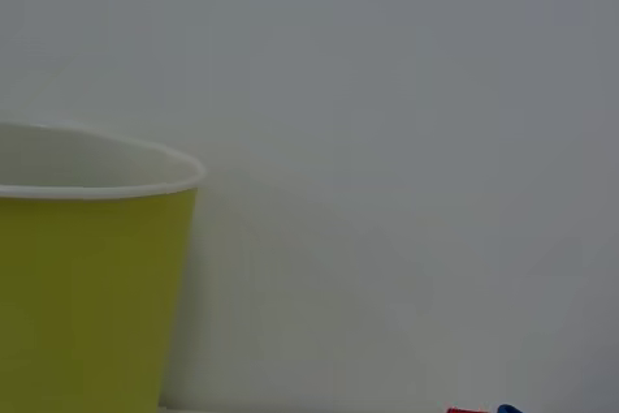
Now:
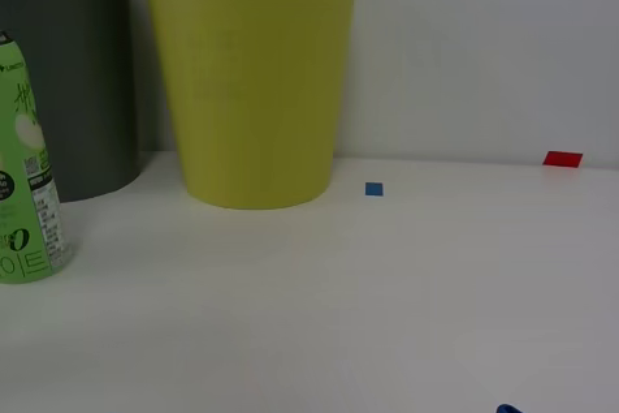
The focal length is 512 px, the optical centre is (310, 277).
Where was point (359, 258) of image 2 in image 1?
out of view
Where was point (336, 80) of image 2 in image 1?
[144, 367]
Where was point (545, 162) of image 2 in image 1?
out of view
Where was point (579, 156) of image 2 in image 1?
out of view
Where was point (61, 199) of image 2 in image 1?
out of view
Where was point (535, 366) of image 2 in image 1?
out of view
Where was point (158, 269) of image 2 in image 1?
out of view
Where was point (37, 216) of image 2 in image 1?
out of view
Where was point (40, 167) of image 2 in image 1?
out of view
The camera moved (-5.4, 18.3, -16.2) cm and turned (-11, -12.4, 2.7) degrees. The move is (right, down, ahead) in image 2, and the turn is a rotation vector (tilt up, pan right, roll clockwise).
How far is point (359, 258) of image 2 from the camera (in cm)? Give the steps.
Same point in image 1: out of view, so can't triangulate
Depth ≈ 42.6 cm
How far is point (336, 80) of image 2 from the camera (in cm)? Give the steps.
Same point in image 1: (144, 367)
Lens distortion: small
Without the rotation = (144, 367) rotated by (11, 12.4, -2.7) degrees = (264, 270)
Disparity in y = 270 − 80 = 190 px
Pixels from centre = 270 − 277 = -7 px
Depth = (focal length × move down − pixels from centre × move ahead) ÷ disparity = (512 × 18.3 − (-7) × (-16.2)) ÷ 190 = (9369.6 − 113.4) ÷ 190 = 9256.2 ÷ 190 = 48.7 cm
